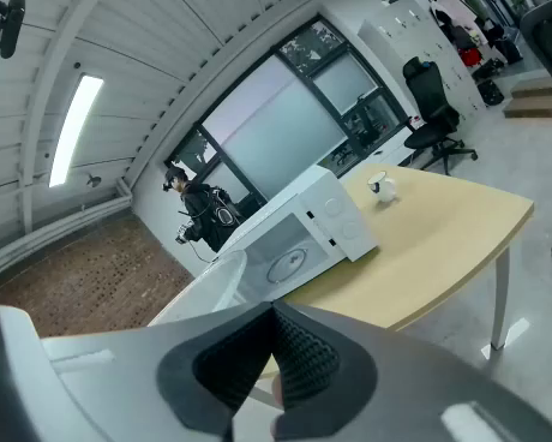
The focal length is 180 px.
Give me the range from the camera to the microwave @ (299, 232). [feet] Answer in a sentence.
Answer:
The distance between the lens and the microwave @ (299, 232) is 2.5 ft.
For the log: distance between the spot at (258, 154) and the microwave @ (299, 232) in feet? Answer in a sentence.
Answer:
The actual distance between the spot at (258, 154) and the microwave @ (299, 232) is close to 7.1 ft.
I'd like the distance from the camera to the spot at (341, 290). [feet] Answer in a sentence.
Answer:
From where the picture was taken, the spot at (341, 290) is about 1.5 ft away.
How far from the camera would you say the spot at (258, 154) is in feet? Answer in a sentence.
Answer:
Measured from the camera, the spot at (258, 154) is 8.6 ft away.
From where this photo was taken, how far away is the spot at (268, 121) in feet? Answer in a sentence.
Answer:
Along the camera's viewing axis, the spot at (268, 121) is 8.0 ft out.
